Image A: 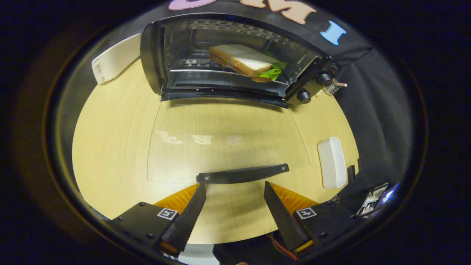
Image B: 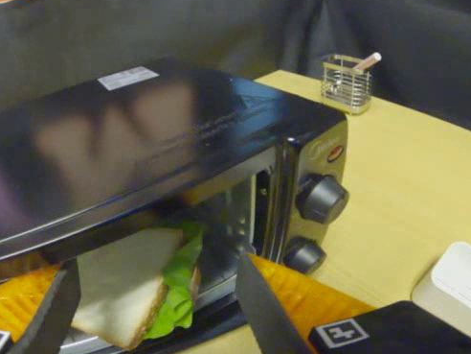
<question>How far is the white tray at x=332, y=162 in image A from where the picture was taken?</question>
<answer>21.1 cm</answer>
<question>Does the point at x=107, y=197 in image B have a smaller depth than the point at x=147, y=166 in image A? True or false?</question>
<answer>True</answer>
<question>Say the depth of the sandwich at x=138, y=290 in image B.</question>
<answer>16.5 cm</answer>
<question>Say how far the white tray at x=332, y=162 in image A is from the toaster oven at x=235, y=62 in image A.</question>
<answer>30.3 cm</answer>
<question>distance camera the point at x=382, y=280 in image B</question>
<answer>27.9 cm</answer>
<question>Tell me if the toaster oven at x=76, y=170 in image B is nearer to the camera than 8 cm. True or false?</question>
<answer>False</answer>
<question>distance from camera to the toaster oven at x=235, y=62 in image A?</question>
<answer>15.0 cm</answer>
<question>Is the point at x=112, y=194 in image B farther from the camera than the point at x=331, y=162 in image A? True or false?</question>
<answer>False</answer>
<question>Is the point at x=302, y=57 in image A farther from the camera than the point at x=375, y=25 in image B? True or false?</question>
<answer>False</answer>
